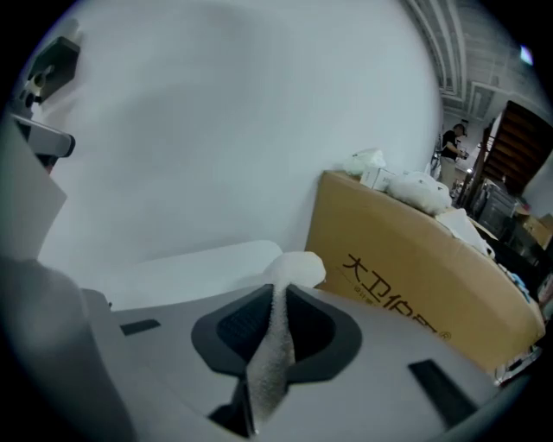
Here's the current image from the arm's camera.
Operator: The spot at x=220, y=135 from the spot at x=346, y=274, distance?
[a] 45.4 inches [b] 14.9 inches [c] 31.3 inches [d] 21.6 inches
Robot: [d]
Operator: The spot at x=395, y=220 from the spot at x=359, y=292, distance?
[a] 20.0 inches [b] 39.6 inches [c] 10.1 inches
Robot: [c]
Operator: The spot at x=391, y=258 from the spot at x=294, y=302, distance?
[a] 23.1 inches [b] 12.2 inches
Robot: [b]
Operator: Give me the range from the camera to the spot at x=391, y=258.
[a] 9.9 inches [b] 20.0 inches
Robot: [a]
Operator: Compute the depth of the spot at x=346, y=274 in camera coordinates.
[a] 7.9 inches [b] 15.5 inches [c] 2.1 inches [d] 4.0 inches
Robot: [b]
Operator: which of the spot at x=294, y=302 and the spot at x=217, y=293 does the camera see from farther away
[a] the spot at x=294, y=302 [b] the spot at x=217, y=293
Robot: [b]
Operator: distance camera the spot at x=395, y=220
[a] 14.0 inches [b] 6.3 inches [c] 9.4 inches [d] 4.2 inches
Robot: [c]
